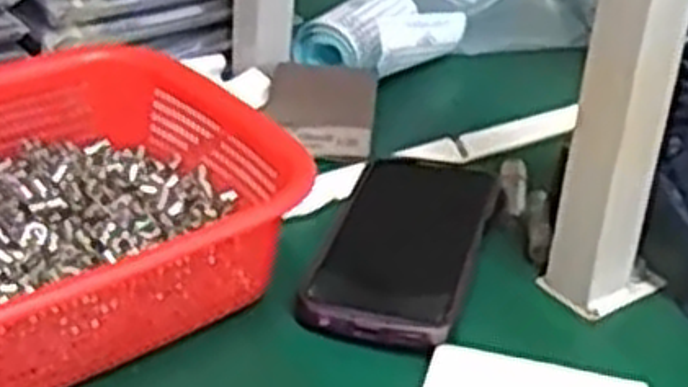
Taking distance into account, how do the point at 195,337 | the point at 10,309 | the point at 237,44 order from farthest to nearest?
1. the point at 237,44
2. the point at 195,337
3. the point at 10,309

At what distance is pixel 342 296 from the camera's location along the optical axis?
578mm

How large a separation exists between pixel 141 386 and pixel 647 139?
0.876ft

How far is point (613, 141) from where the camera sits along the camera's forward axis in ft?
1.83

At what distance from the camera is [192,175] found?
24.95 inches

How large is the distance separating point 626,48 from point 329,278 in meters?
0.18

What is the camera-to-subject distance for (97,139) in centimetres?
67.8

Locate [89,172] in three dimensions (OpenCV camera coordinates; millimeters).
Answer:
(-140, -12, 625)

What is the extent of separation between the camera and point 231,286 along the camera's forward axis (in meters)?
0.55

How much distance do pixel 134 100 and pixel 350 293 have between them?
0.19 m

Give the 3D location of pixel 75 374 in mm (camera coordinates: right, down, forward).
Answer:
(-121, 82, 514)

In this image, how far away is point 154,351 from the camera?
1.786 ft

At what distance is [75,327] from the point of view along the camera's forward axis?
49.1cm

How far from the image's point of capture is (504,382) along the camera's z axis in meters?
0.54

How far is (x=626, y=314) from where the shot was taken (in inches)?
24.09

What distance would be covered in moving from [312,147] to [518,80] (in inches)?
9.81

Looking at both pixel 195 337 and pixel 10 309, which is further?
pixel 195 337

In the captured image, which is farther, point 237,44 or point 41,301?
point 237,44

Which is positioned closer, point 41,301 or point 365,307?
point 41,301

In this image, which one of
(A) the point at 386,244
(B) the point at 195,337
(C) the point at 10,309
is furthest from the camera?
(A) the point at 386,244

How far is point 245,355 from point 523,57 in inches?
16.75

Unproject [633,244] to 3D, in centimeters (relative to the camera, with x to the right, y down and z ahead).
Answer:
(14.5, 2.5, 59.9)

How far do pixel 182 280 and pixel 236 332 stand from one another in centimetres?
6.3
